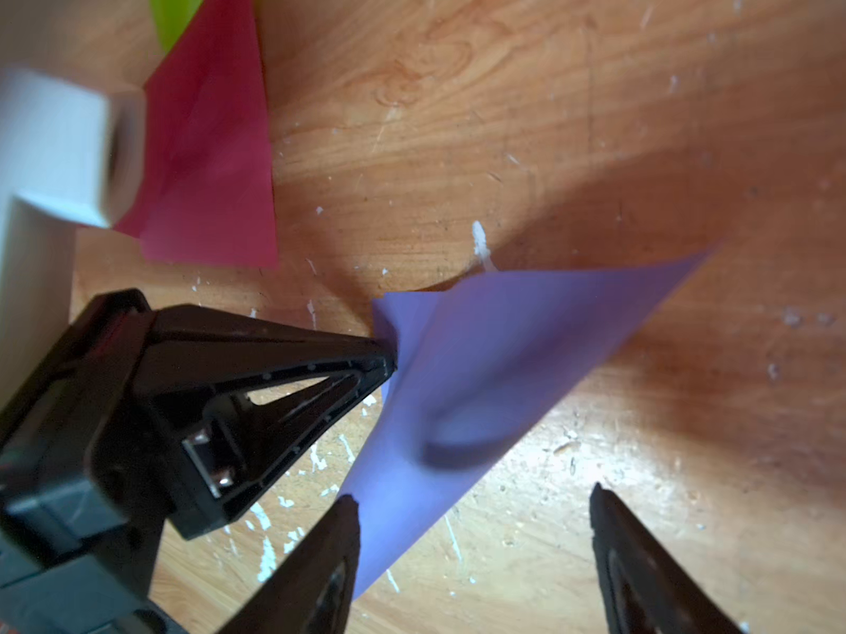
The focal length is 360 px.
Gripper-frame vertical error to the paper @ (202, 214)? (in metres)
Up by 0.040 metres

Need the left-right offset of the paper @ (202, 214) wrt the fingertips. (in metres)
Left by 0.170 metres

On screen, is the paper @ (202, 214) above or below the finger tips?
Above

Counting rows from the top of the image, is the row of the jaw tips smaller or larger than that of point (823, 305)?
Larger

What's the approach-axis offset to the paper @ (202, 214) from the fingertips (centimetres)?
15.5 centimetres

